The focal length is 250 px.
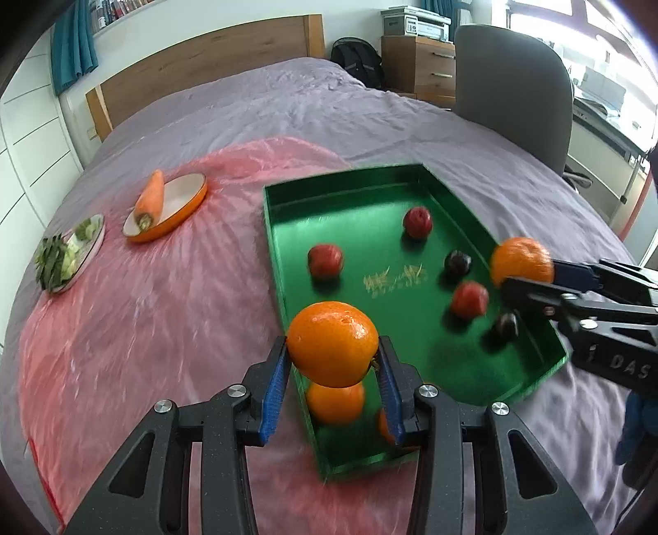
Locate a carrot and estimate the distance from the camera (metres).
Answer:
(150, 197), 0.312 metres

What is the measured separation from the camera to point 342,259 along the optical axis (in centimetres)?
22.5

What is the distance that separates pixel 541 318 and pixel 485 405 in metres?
0.096

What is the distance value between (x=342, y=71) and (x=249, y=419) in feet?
4.832

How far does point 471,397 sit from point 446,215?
0.215 metres

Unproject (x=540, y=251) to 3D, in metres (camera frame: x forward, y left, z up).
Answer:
(0.118, -0.133, 0.017)

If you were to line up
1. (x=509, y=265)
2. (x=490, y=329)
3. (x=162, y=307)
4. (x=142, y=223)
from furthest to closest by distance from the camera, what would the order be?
(x=142, y=223) → (x=162, y=307) → (x=490, y=329) → (x=509, y=265)

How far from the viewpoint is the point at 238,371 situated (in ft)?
0.584

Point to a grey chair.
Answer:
(513, 90)

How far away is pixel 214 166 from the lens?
38.8cm

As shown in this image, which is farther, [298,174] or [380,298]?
[298,174]

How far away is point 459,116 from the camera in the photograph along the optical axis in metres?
0.578

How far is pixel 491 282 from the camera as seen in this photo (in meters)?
0.220

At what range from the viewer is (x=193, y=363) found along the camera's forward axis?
0.182 m

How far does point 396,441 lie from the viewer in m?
0.067

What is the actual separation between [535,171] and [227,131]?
753mm

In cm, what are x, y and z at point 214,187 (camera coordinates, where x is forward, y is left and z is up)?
(35.8, 18.7, 14.6)

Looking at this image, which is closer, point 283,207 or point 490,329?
point 490,329

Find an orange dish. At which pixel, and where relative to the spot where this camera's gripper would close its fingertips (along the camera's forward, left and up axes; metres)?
(193, 202), offset (0.193, 0.203, 0.147)

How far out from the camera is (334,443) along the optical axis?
0.146 metres

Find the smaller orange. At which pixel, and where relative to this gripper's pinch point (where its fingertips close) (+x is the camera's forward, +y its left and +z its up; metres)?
(332,343), offset (-0.033, -0.001, 0.009)

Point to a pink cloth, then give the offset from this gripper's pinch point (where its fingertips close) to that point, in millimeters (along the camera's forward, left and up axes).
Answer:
(136, 312), offset (90, 217, -4)
